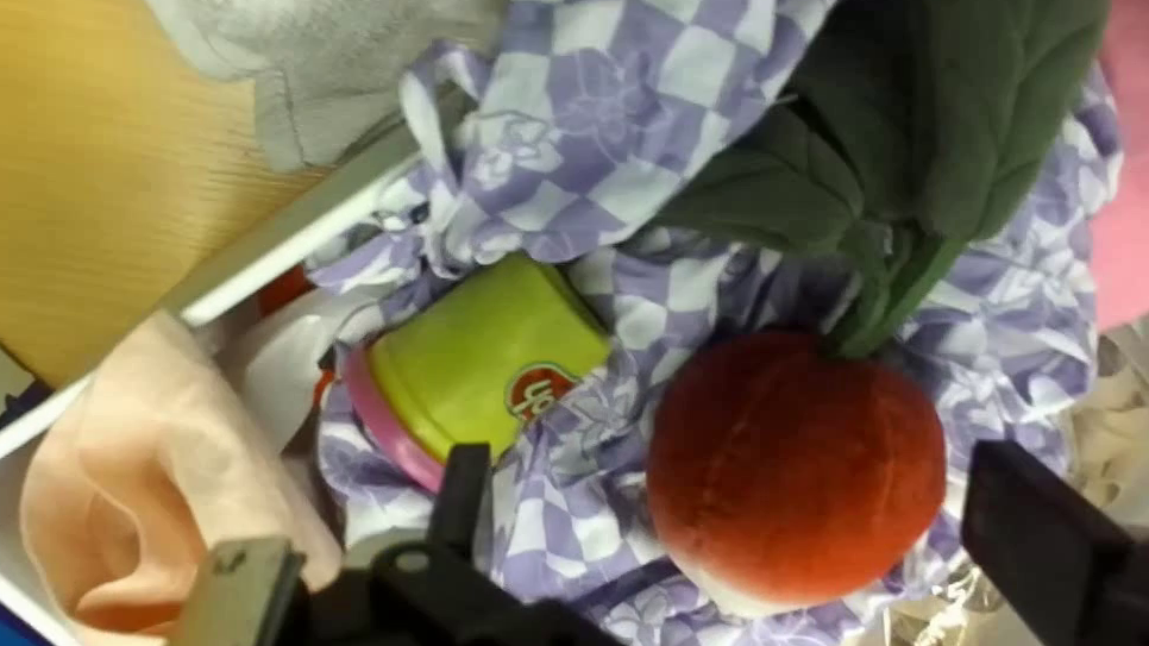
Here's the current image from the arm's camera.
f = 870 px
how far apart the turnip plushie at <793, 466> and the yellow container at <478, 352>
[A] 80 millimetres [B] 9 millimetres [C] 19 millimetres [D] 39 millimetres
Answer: [A]
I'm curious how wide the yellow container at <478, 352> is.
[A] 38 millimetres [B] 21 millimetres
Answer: [A]
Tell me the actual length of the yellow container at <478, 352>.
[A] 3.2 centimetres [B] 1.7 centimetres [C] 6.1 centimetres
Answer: [C]
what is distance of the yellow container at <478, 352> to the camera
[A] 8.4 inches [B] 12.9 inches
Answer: [A]
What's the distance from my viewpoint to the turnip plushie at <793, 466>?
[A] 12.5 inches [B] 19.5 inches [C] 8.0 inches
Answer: [C]
